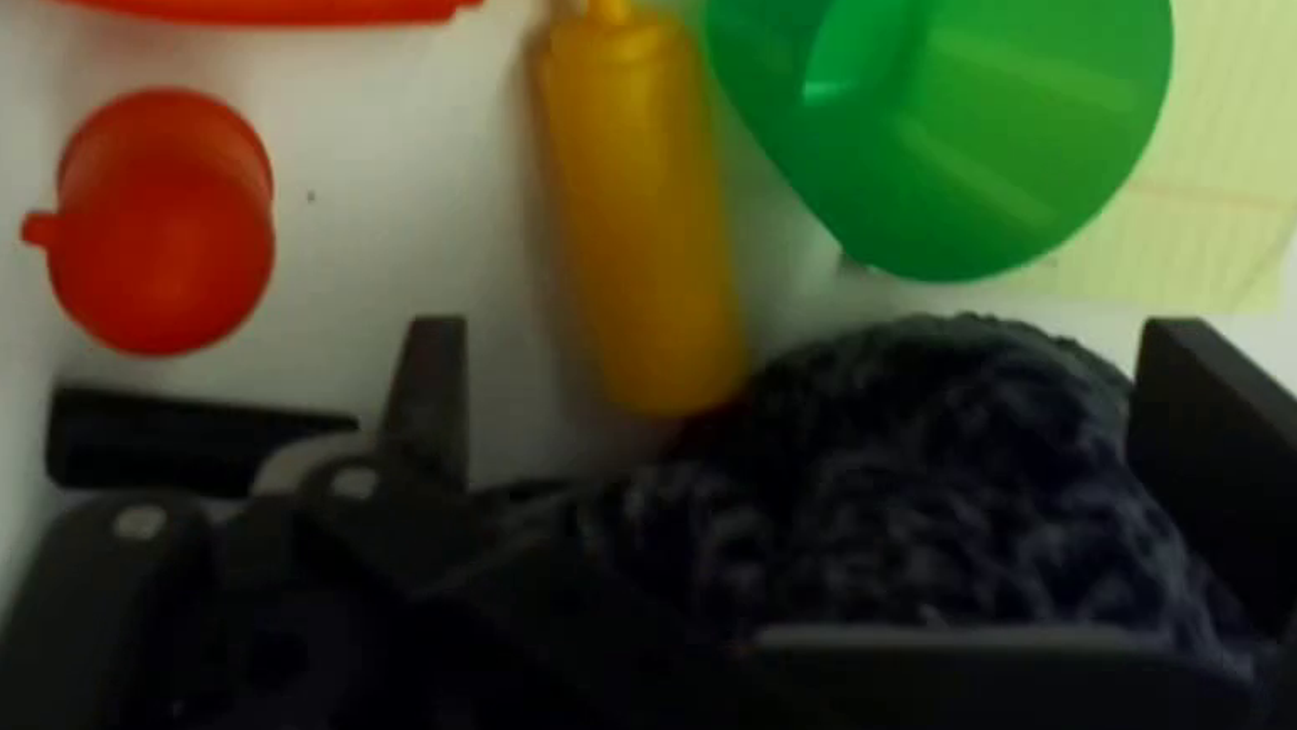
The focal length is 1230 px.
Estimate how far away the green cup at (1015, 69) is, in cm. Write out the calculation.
Actual span ≈ 8.2 cm
Edges: (740, 112), (1172, 46)
Span in pixels = √((1172 − 740)² + (112 − 46)²) = 437 px
Distance = focal length × actual span / span in pixels = 1230 × 8.2 / 437 = 23.1 cm
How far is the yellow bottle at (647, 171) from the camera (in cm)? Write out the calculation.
Actual span ≈ 3.6 cm
Edges: (554, 187), (713, 161)
Span in pixels = √((713 − 554)² + (187 − 161)²) = 161 px
Distance = focal length × actual span / span in pixels = 1230 × 3.6 / 161 = 27.5 cm
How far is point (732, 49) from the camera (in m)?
0.258
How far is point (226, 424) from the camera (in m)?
0.284
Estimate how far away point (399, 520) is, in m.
0.110
